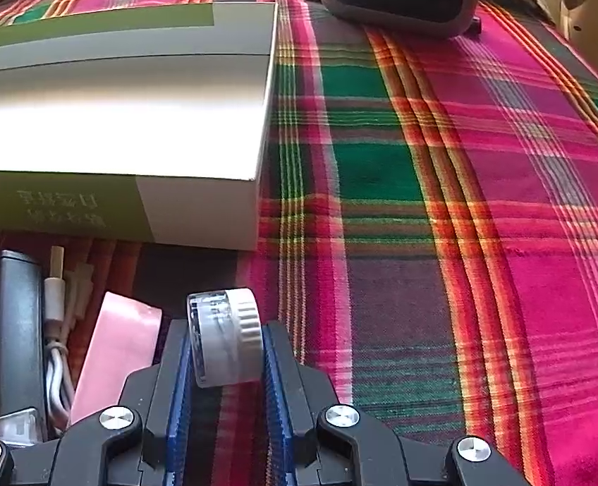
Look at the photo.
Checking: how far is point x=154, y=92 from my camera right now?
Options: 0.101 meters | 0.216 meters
0.216 meters
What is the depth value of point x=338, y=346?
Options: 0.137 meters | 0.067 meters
0.137 meters
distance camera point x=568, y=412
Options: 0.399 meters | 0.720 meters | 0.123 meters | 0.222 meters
0.123 meters
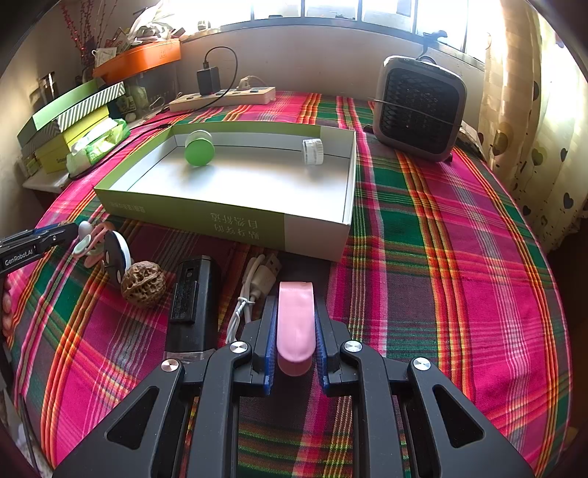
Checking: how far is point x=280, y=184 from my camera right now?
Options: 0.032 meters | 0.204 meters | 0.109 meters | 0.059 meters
0.204 meters
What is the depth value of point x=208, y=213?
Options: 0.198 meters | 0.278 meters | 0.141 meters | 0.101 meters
0.141 meters
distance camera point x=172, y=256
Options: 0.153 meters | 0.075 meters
0.153 meters
